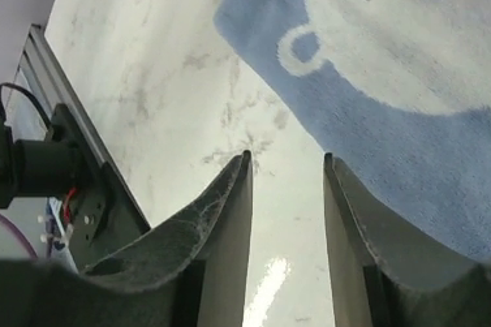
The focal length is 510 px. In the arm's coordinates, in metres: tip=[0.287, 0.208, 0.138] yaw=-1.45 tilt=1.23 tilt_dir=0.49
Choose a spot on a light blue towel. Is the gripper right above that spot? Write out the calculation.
Light blue towel: at (476, 116)
Where the gripper would land: (472, 180)
Offset right in the picture ≈ 0.004 m
Offset up in the picture ≈ 0.029 m
Picture right, in the arm's axes = (cos(yaw), sin(yaw)) = (cos(-1.45), sin(-1.45)) = (0.121, -0.993)
Picture up, in the arm's axes = (-sin(yaw), cos(yaw)) = (0.993, 0.121)
Move = offset right * picture right + offset up * picture up = 0.004 * (0.121, -0.993) + 0.029 * (0.993, 0.121) = (0.029, 0.000) m
Target = tip + move = (0.287, 0.208) + (0.029, 0.000) = (0.316, 0.208) m
Distance to move = sqrt(0.029^2 + 0.000^2) = 0.029 m
Lined up (within 0.02 m)? 0.029 >= 0.02, so no
